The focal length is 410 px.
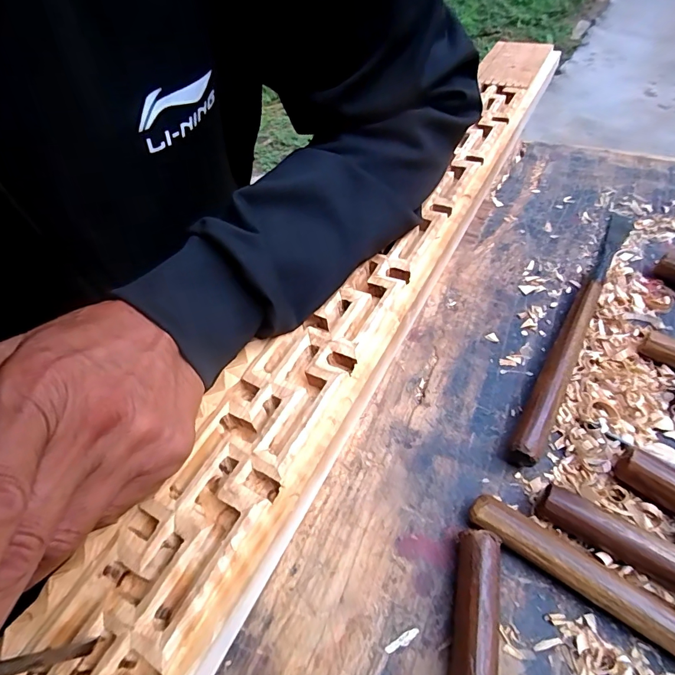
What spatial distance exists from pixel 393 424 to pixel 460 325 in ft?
0.30

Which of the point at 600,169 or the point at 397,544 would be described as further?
the point at 600,169

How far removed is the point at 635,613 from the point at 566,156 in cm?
40.6

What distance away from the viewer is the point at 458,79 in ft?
0.90

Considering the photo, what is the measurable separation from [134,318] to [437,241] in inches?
8.41

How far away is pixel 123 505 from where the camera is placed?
0.20 meters

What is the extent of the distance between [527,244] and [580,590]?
25.3 centimetres

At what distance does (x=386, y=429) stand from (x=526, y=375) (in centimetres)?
9.8

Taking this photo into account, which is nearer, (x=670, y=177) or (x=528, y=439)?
(x=528, y=439)

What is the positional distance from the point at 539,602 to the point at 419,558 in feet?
0.19

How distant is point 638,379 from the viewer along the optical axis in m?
0.24

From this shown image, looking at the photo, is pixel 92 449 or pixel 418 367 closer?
pixel 92 449

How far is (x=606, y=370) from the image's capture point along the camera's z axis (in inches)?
9.84

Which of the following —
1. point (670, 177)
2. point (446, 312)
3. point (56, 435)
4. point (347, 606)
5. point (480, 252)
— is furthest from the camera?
point (670, 177)

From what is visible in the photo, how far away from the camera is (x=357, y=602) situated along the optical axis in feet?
0.64

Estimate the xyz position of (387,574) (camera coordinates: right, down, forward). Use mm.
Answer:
(26, 115, 201)

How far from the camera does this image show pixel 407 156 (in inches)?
10.52

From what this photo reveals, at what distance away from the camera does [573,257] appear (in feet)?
1.05

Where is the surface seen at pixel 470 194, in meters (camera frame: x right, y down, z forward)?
(0.115, -0.123, 0.343)

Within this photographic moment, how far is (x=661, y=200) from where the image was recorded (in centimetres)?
35.7

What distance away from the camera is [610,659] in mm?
168

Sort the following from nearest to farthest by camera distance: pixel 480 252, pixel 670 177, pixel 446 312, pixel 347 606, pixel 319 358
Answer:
1. pixel 347 606
2. pixel 319 358
3. pixel 446 312
4. pixel 480 252
5. pixel 670 177

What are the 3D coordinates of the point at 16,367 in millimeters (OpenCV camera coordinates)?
(-120, 11, 165)
